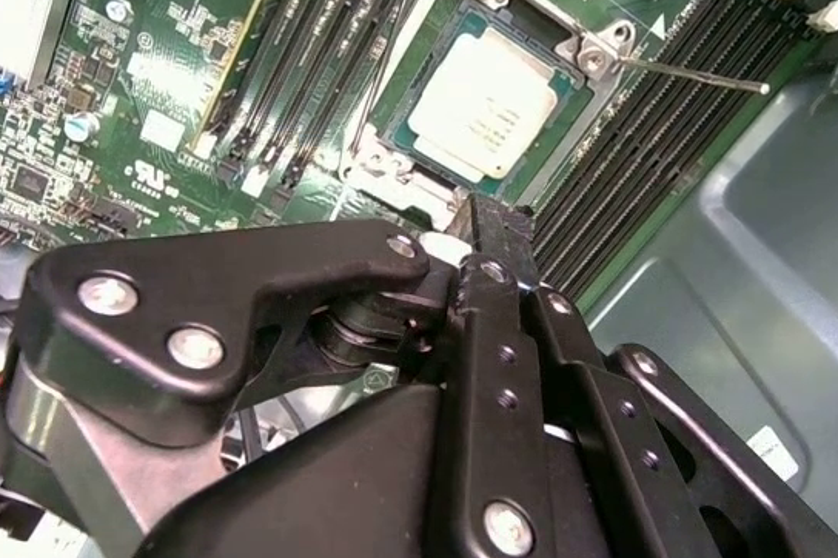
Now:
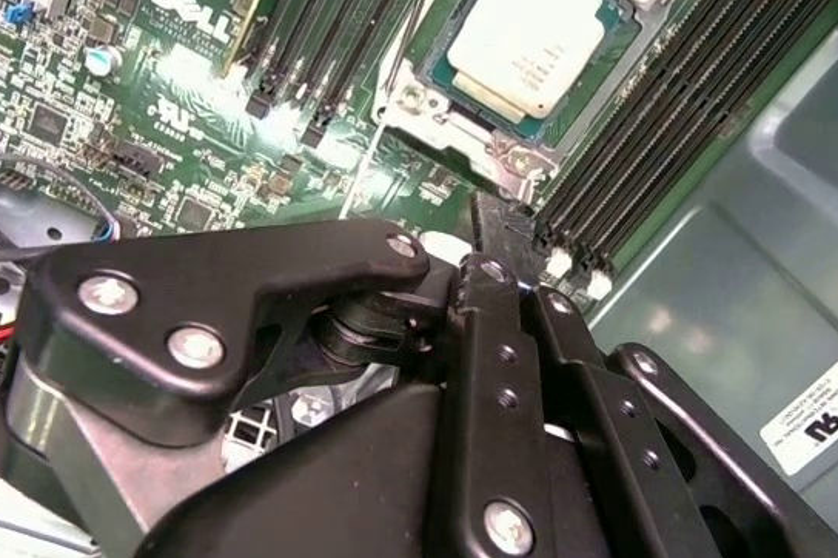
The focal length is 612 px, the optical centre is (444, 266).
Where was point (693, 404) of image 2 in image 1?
on the gripper
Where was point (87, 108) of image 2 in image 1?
[67, 169]
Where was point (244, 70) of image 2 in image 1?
[214, 138]
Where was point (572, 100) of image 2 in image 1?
[529, 161]
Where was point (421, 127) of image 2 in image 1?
[384, 187]
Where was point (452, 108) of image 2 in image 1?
[414, 169]
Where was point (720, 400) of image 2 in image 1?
hidden
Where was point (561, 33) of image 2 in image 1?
[516, 101]
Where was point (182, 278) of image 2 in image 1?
on the gripper
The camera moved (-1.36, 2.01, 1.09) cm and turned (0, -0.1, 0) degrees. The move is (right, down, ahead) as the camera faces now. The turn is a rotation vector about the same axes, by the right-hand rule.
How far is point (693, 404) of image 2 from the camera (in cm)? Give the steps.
Same point in image 1: it moves with the camera, so can't triangulate
Depth ≈ 11.4 cm
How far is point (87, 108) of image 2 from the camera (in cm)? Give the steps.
Same point in image 1: (67, 169)
Lens distortion: small
Corrected for the turn = (67, 169) rotated by (0, 0.1, 0) degrees = (68, 169)
Disparity in y = 169 - 108 = 61 px
Pixels from centre = 169 - 266 = -97 px
Depth = (focal length × move down - pixels from centre × move ahead) / disparity = (612 × 2.01 - (-97) × 1.09) / 61 = (1230.12 - (-105.73)) / 61 = 1335.85 / 61 = 21.9 cm
